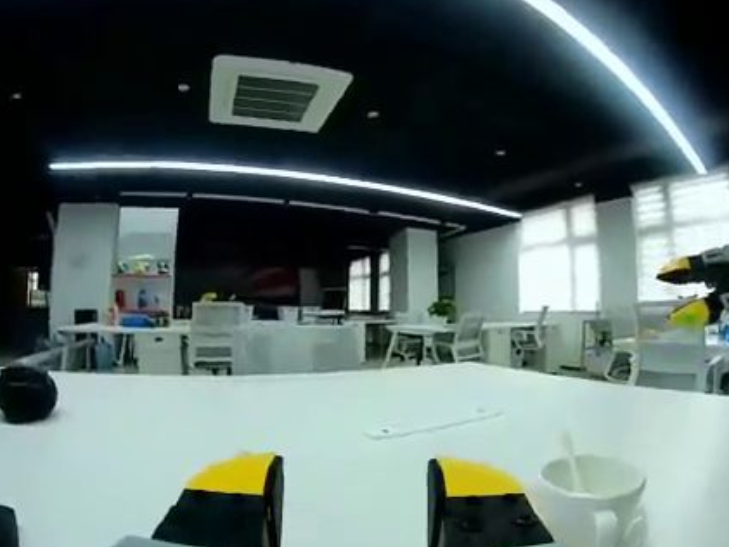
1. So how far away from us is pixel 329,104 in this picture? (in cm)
258
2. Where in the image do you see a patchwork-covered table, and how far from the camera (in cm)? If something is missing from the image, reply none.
none
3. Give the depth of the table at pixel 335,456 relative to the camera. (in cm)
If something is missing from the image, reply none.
48
